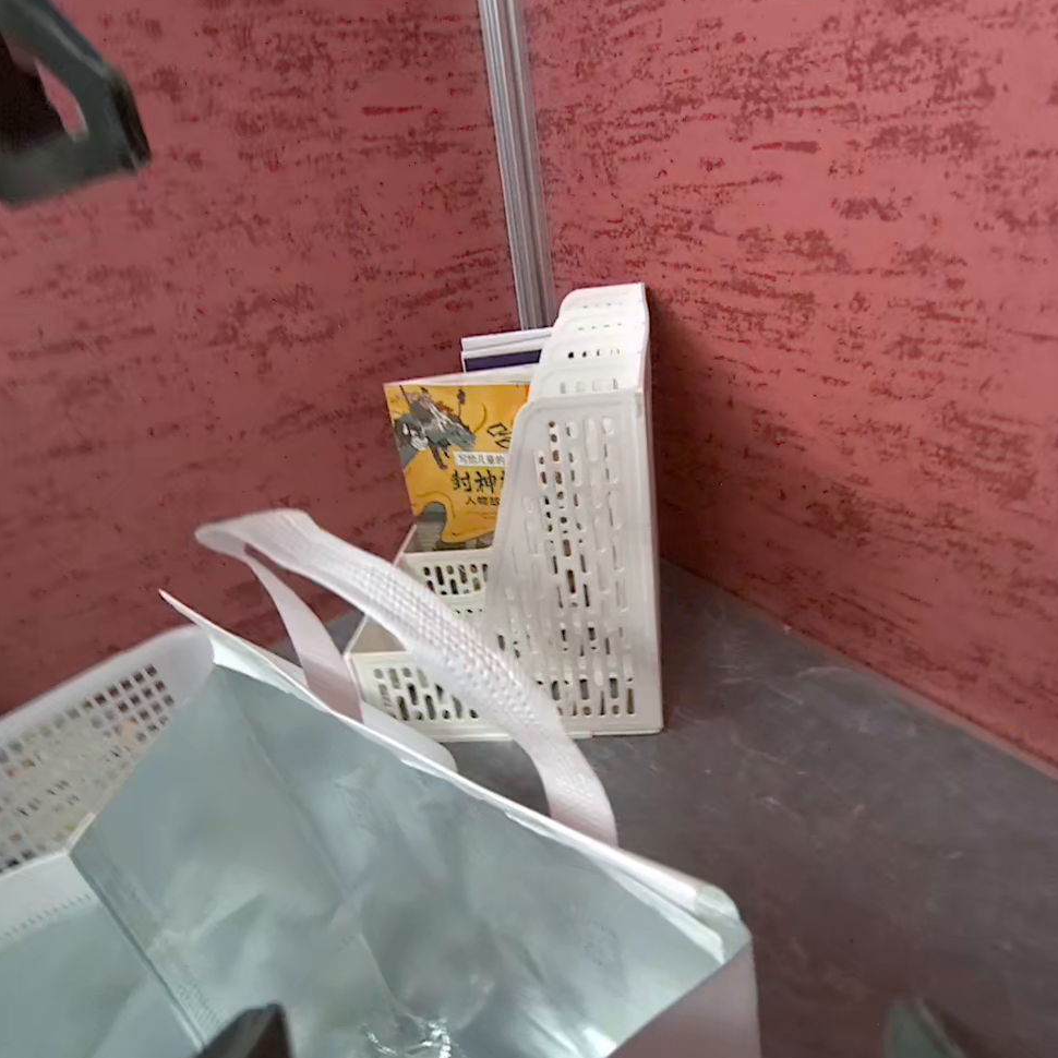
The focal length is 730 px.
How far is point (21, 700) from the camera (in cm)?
73.1
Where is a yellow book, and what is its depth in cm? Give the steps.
Pixel: (456, 412)
Opposite edges: (457, 374), (475, 545)
Apparent size = √((475 − 457)² + (545 − 374)²) = 172 px
Real size ≈ 15.5 cm
Distance from the camera = focal length × real size ÷ apparent size = 730 × 15.5 ÷ 172 = 65.8 cm
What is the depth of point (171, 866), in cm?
30.7
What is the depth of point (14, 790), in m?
0.552
